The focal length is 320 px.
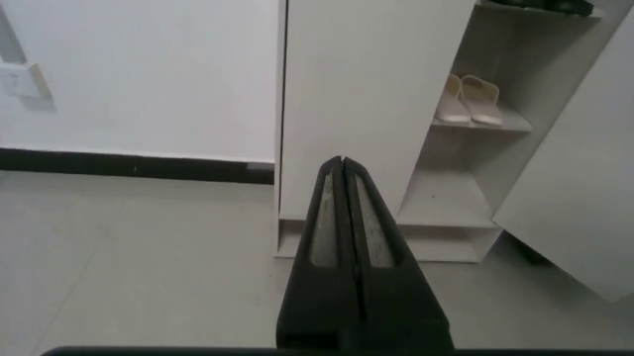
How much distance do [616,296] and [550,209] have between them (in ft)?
0.61

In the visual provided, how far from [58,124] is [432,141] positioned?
3.155 feet

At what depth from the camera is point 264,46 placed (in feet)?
2.33

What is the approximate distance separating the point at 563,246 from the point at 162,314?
2.601ft

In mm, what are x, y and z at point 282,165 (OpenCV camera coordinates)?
(-54, -29, 556)

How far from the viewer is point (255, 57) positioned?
72.3cm

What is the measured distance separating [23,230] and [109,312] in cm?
33.2

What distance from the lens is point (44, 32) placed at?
2.215 ft

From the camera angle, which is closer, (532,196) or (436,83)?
(436,83)

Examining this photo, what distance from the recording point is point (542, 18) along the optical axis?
61.9cm

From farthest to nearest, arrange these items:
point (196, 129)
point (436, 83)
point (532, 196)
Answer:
point (196, 129), point (532, 196), point (436, 83)

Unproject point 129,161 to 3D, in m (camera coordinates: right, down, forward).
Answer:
(-0.497, -0.056, 0.868)

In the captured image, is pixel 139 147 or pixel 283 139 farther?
pixel 139 147

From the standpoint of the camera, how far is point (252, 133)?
0.84 m

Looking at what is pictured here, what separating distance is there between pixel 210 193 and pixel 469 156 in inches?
27.60

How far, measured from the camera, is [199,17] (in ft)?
2.19

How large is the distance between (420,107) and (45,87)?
0.83 metres

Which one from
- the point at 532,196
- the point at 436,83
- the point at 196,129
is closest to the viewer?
the point at 436,83

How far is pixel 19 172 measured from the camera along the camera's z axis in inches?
33.78

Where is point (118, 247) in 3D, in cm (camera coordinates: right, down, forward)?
(-44.6, 14.8, 73.4)

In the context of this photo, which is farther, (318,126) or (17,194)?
(17,194)

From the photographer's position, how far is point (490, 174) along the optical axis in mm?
767

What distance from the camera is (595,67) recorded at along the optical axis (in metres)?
0.49
